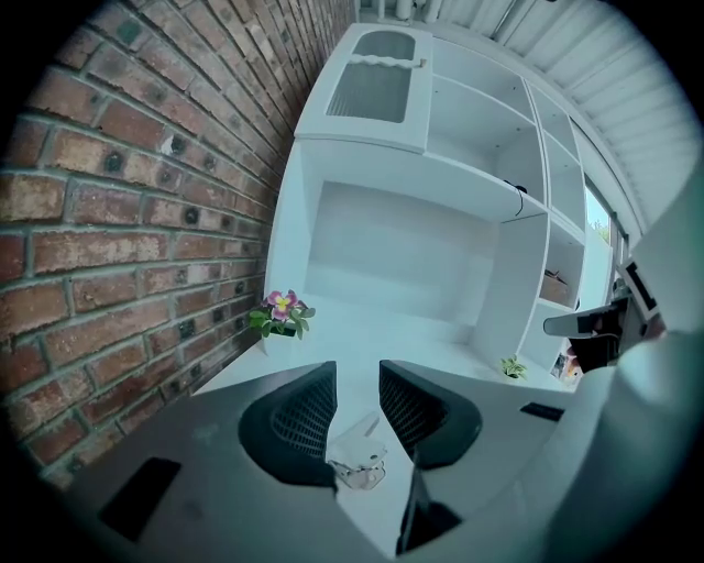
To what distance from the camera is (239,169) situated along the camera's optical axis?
1.005ft

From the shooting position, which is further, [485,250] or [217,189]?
[485,250]

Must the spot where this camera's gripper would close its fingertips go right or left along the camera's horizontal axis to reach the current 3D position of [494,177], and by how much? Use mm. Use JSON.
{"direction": "right", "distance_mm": 322}

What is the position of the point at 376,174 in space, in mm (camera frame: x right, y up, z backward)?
(60, 310, -430)

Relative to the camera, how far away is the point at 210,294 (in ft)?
1.051

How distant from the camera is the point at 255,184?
1.254 ft

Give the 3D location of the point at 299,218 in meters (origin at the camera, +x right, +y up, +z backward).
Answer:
(-0.154, 0.174, -0.428)

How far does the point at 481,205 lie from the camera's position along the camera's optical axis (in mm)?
425

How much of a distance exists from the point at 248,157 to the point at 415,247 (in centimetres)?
62.8

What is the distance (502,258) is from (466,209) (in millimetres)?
218

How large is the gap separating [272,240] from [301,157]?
216 mm

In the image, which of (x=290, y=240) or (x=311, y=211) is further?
(x=311, y=211)

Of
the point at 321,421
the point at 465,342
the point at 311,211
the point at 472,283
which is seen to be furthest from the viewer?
the point at 472,283

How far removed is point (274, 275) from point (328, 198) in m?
0.424

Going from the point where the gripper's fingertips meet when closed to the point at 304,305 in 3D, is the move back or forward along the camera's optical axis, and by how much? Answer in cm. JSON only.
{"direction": "forward", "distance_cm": 22.8}

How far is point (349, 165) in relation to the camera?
406mm

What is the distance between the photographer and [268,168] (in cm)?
41.1

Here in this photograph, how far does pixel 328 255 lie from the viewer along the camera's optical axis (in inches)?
25.87

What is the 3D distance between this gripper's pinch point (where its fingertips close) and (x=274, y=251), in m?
0.323

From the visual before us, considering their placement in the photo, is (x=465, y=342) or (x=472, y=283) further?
(x=472, y=283)

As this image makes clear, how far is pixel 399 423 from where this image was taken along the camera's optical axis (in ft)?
0.242

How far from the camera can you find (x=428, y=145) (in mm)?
495

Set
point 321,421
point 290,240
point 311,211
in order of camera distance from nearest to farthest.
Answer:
point 321,421
point 290,240
point 311,211

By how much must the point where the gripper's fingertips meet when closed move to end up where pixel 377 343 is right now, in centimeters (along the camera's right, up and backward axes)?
(5.8, -13.6, -37.2)

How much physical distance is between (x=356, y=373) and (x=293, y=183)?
45.4 centimetres

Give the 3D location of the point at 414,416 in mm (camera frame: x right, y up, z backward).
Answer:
(28, -65, -64)

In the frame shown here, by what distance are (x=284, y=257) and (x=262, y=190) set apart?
233mm
